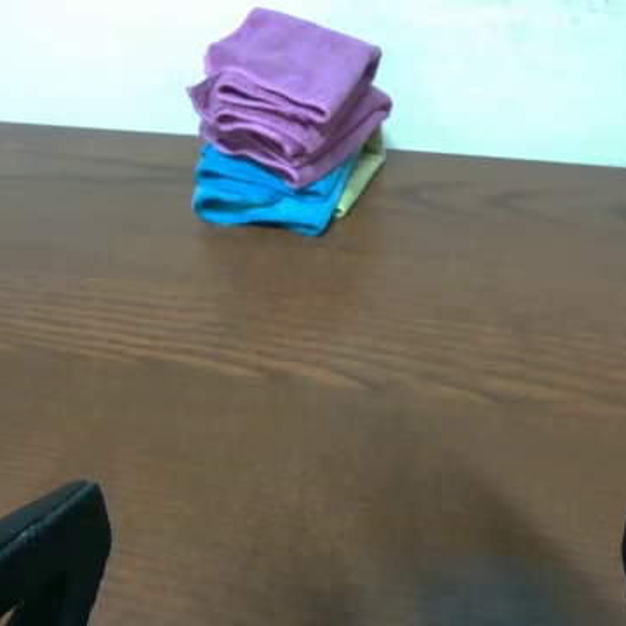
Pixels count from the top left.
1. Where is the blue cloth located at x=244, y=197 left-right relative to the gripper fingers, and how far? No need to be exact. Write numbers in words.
four inches left
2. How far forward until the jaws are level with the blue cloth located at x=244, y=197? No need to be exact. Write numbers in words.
fifteen inches
